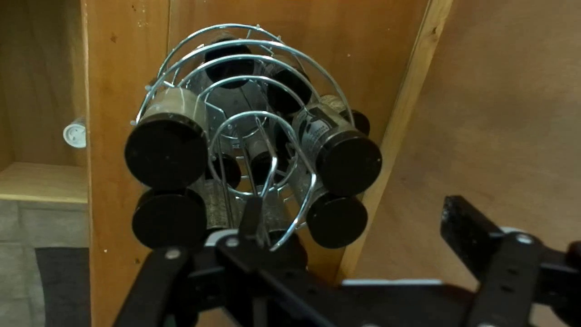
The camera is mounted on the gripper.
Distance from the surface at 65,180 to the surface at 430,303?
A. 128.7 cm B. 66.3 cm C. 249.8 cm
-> B. 66.3 cm
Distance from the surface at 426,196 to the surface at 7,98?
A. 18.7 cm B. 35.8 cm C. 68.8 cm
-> C. 68.8 cm
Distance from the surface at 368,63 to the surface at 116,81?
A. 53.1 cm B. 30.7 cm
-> B. 30.7 cm
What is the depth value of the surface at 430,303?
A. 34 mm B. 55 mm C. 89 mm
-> C. 89 mm
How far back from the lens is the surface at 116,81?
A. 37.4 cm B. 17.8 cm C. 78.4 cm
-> A. 37.4 cm
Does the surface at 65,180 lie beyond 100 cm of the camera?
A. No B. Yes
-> A. No
